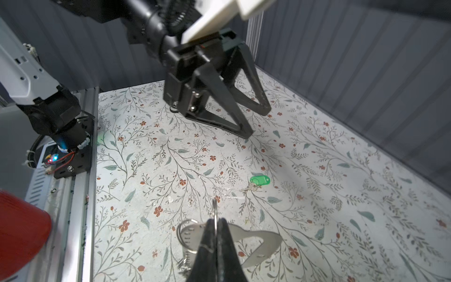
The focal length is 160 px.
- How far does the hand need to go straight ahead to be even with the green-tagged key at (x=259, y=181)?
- ~22.5 cm
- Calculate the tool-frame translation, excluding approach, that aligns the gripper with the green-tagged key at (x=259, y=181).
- right: 10.2 cm, down: 16.6 cm
